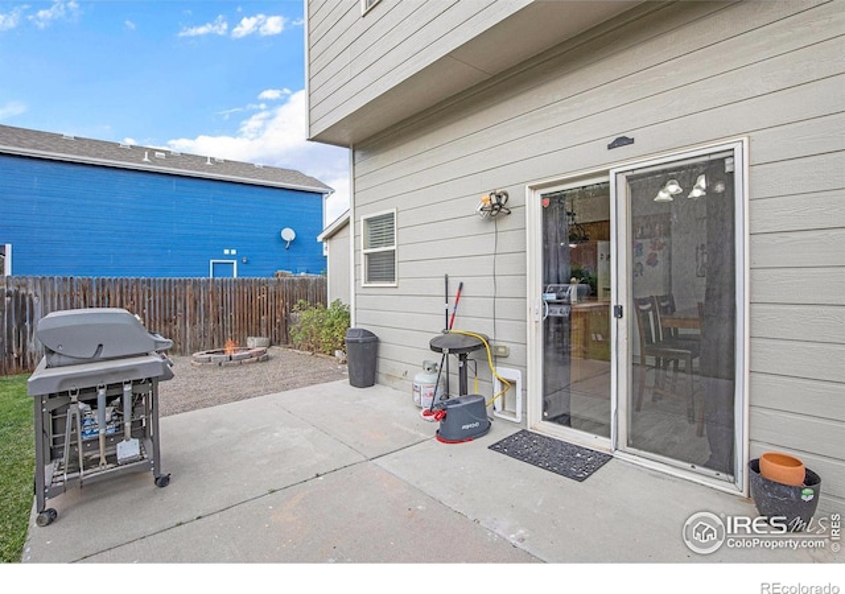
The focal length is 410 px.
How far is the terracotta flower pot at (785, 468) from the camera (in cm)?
214.8
